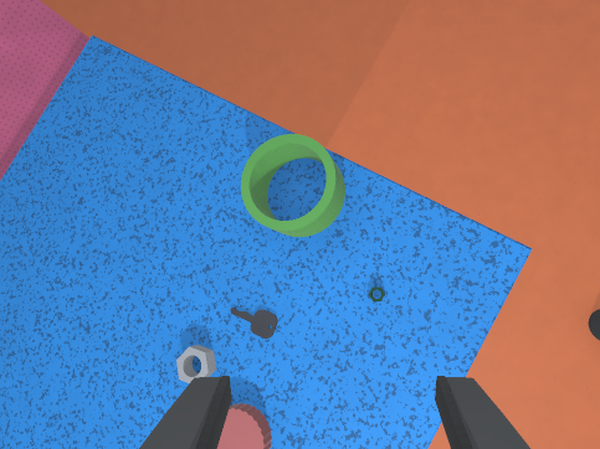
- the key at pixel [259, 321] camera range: 42.0 centimetres
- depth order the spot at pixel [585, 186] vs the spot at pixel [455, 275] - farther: the spot at pixel [585, 186]
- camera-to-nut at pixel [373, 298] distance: 38.7 centimetres
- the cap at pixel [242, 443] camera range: 38.9 centimetres
